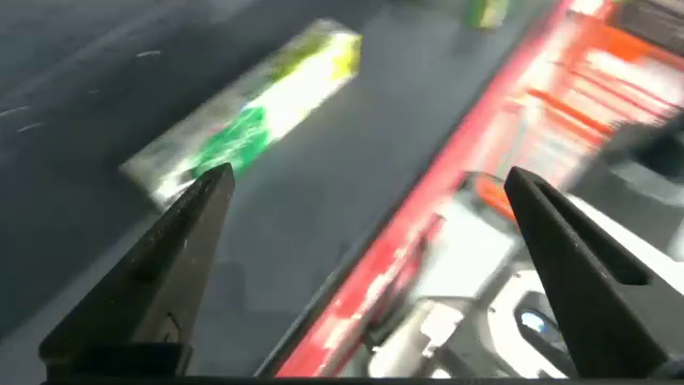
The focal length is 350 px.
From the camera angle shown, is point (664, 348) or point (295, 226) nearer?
point (664, 348)

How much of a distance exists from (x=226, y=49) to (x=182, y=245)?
0.34m

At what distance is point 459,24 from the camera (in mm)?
432

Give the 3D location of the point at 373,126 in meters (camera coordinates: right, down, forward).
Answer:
(0.034, -0.070, 0.343)

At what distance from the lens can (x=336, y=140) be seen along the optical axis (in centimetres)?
33.2

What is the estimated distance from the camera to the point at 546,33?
45.3 cm

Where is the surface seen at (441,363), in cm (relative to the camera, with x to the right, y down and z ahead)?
(11.9, 19.0, 40.3)

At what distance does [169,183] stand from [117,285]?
18.5cm

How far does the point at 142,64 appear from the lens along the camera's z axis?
349mm

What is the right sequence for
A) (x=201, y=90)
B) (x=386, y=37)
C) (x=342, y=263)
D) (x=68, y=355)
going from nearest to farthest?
(x=68, y=355)
(x=342, y=263)
(x=201, y=90)
(x=386, y=37)

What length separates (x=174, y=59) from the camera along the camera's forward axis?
357mm

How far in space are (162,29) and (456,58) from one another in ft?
1.04

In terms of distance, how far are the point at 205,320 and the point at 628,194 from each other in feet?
1.88

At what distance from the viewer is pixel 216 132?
0.850 ft

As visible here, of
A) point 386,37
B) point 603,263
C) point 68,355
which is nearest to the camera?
point 68,355

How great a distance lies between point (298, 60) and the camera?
0.30 meters

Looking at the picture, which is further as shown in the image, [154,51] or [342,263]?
[154,51]

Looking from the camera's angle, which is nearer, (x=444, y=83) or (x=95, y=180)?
(x=95, y=180)

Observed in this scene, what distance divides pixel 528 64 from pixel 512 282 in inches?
10.69

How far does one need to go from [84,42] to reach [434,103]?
0.32 m

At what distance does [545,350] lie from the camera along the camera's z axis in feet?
1.35

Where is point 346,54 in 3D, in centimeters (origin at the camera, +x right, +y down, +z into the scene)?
(0.8, -13.9, 33.8)

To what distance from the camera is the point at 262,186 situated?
0.30 meters
